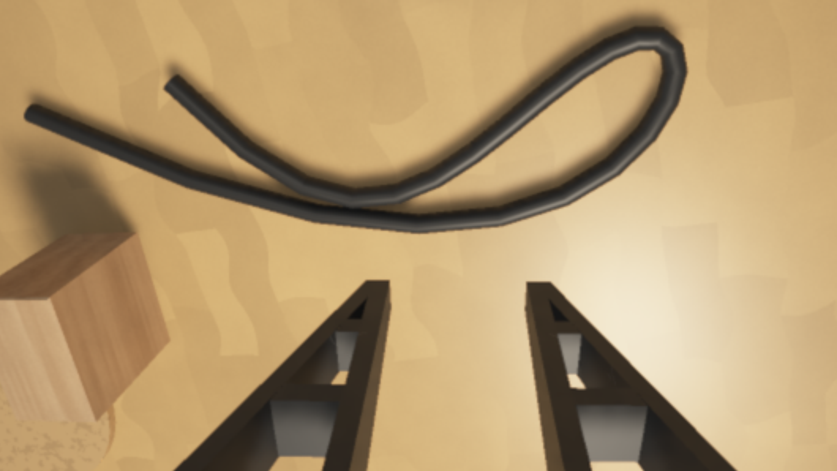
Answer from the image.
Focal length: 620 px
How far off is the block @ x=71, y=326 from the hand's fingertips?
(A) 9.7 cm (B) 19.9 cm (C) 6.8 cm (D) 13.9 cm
(D) 13.9 cm
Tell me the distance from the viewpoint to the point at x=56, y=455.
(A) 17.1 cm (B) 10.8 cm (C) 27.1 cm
(C) 27.1 cm
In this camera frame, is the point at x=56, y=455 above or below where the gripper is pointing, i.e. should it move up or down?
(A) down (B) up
(A) down
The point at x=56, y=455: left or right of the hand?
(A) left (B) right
(A) left
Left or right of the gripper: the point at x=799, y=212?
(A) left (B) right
(B) right
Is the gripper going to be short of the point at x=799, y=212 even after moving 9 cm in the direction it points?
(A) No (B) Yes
(A) No
